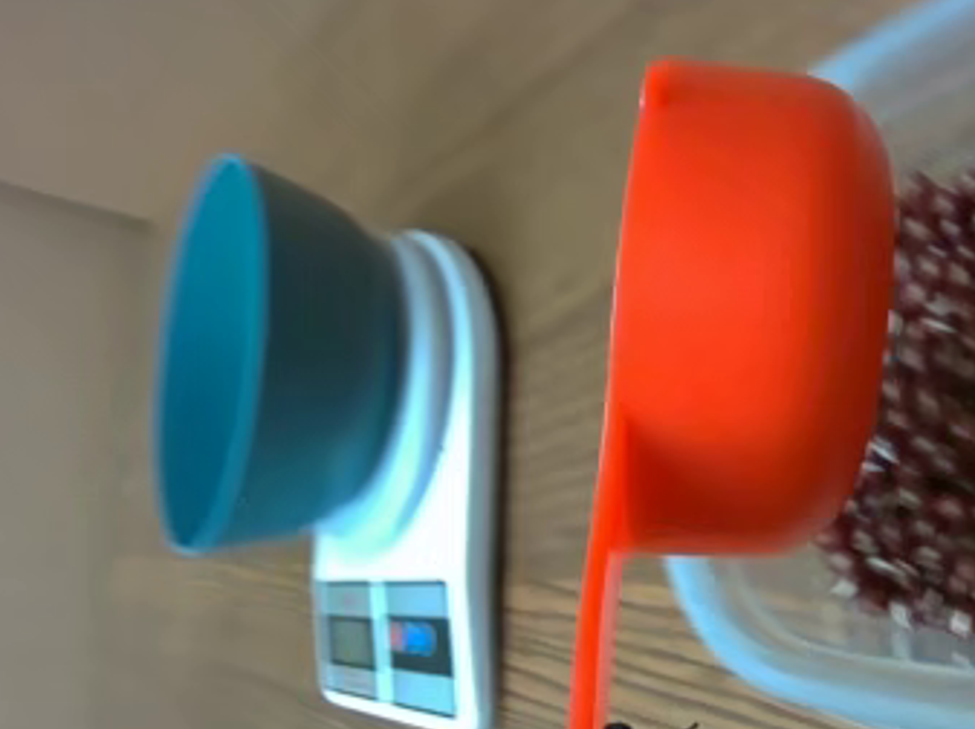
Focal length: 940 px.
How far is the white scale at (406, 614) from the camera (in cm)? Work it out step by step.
Actual span ≈ 21.2 cm
Edges: (401, 720), (409, 231)
Span in pixels = √((409 − 401)² + (720 − 231)²) = 489 px
Distance = focal length × actual span / span in pixels = 940 × 21.2 / 489 = 40.8 cm
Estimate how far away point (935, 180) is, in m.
0.188
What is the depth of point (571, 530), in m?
0.346
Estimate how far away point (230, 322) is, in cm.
46.0
